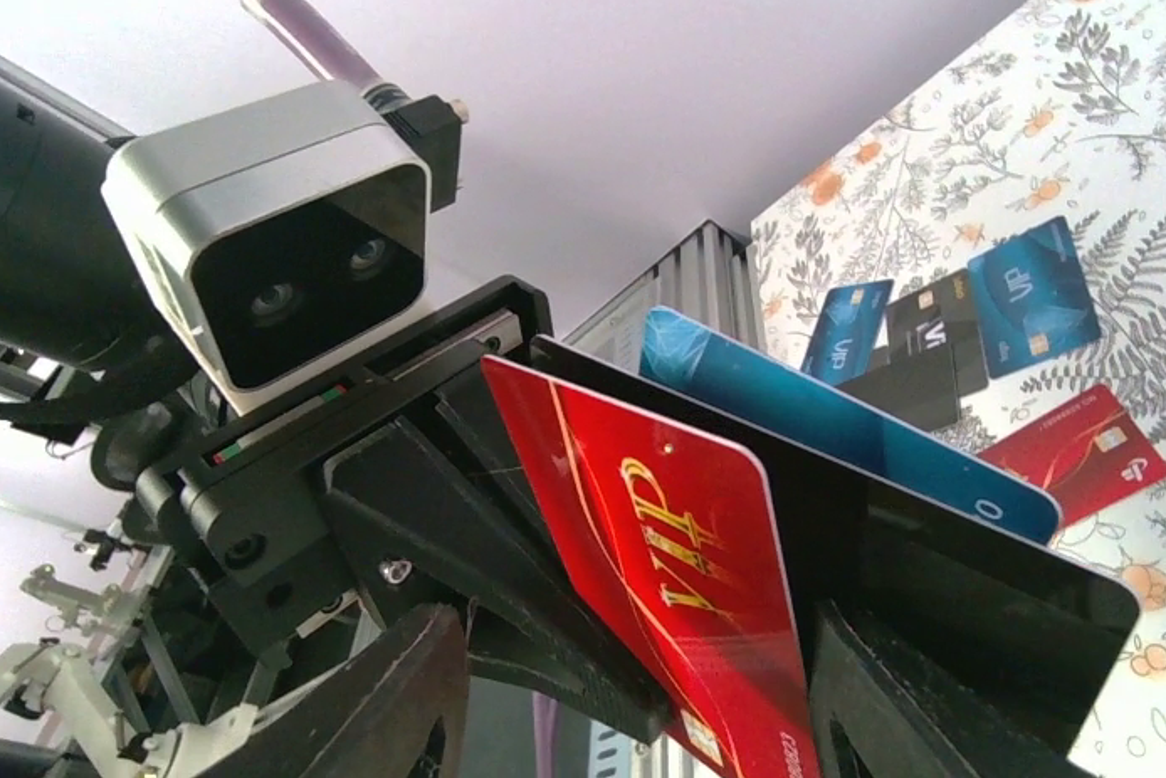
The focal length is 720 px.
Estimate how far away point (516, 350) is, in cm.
19.0
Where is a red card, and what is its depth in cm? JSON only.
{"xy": [1081, 452], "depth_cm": 31.4}
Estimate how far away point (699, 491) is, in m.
0.09
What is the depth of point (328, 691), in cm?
6.8
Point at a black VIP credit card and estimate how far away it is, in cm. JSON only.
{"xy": [908, 389], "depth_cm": 40.4}
